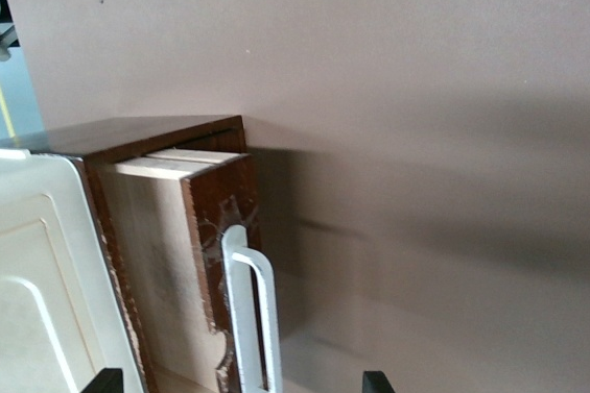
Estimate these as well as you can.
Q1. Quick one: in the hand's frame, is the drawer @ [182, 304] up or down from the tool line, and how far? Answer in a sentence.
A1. It's 3.1 inches down in the gripper's frame.

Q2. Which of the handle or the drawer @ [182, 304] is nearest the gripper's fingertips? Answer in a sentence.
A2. The handle is the nearer one.

